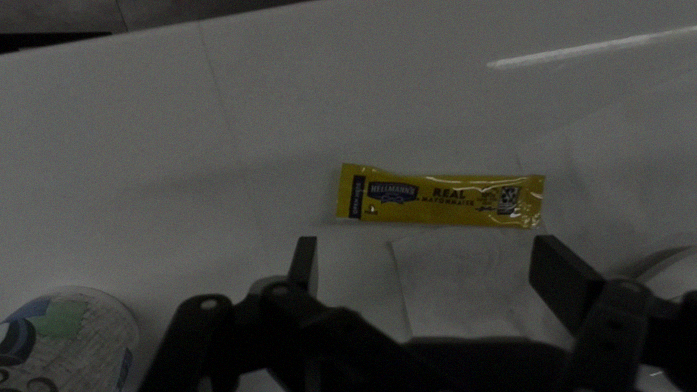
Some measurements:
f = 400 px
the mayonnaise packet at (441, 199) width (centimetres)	2.6
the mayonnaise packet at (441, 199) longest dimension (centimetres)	10.9
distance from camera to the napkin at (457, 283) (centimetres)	23.4
